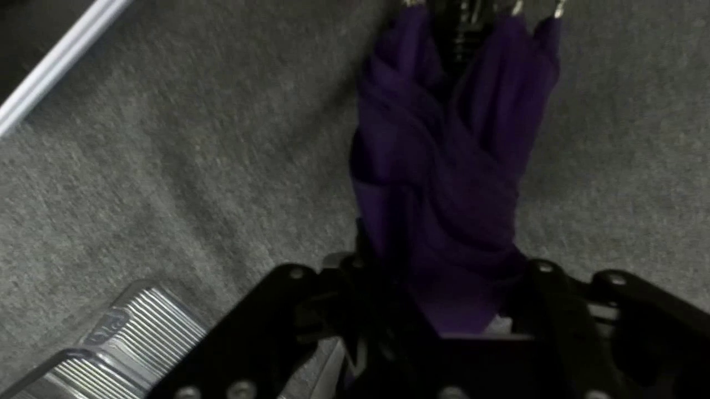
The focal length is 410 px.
<question>Who's closer to the camera, the point at (51,377) or the point at (498,248)? Return JSON.</question>
<answer>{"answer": "point at (498,248)"}</answer>
<question>Estimate the distance that separates the point at (511,25) and the purple fabric @ (444,183). Use inches. Return JSON.</question>
<answer>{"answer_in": 2.1}</answer>
<question>Estimate how far from the lens the point at (170,41) is. Use inches. Return JSON.</question>
<answer>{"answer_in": 5.7}</answer>
<question>So how far away from us is the purple fabric @ (444,183) in this picture, in inches? Return JSON.</question>
<answer>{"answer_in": 5.1}</answer>
<question>Find the distance between the point at (604,71) and the camera. Use inches. Return JSON.</question>
<answer>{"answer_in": 6.0}</answer>
<question>How distant is the point at (604,71) from the point at (94,93), in inches? Return JSON.</question>
<answer>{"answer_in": 7.5}</answer>
